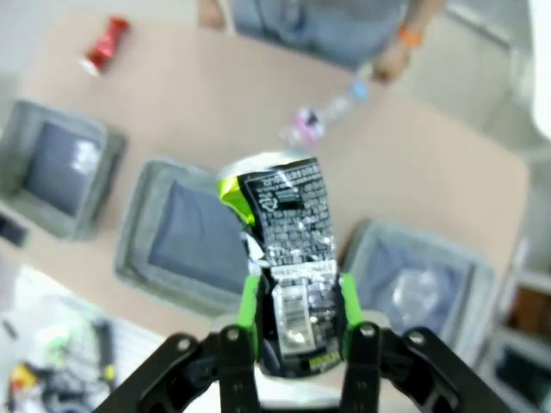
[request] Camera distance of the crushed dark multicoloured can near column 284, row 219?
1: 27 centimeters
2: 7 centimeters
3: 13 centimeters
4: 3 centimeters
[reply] 3
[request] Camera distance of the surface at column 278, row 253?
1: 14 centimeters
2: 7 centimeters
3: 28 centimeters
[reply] 1
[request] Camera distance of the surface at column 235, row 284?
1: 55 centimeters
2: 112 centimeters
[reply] 1
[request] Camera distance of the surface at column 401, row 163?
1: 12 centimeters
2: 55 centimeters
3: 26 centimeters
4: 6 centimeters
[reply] 2
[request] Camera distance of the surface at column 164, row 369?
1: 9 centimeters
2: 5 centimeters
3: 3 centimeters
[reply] 1
